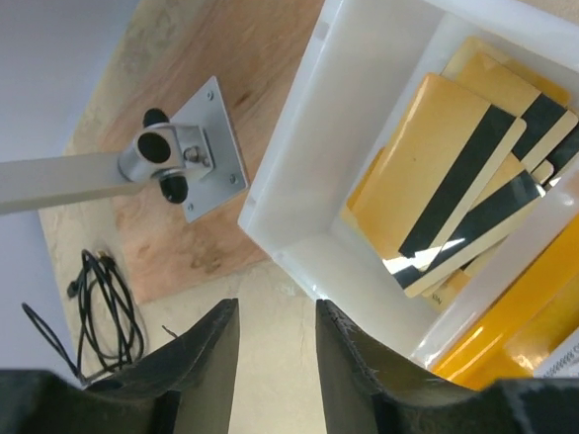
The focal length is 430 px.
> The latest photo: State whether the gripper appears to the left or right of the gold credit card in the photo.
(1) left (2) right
1
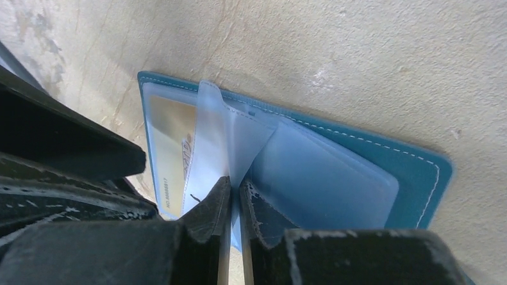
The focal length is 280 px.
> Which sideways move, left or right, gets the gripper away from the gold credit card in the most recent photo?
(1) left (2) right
2
